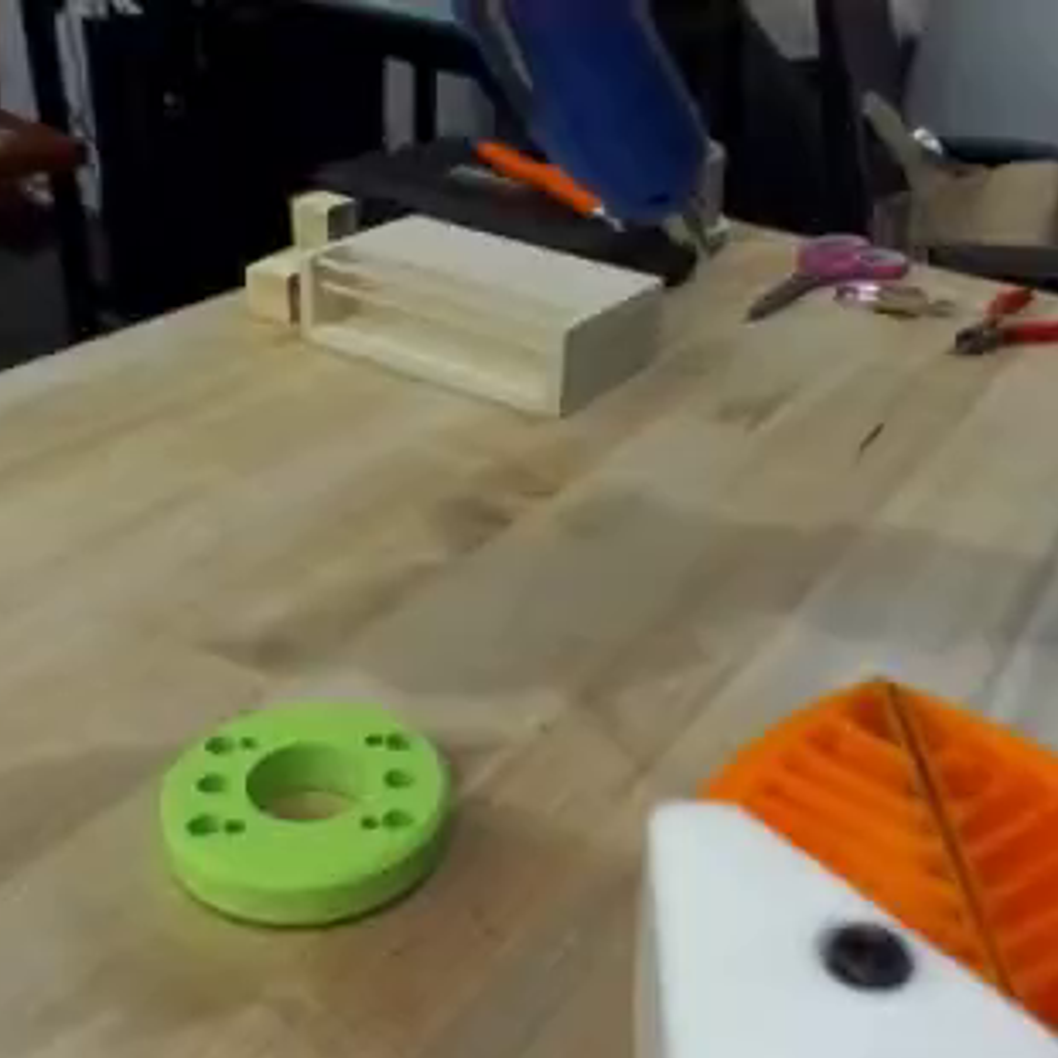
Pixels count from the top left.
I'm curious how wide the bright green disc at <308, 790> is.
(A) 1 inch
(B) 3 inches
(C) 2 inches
B
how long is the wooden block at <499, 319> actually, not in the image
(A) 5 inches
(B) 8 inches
B
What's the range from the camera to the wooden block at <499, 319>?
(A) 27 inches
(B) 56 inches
A
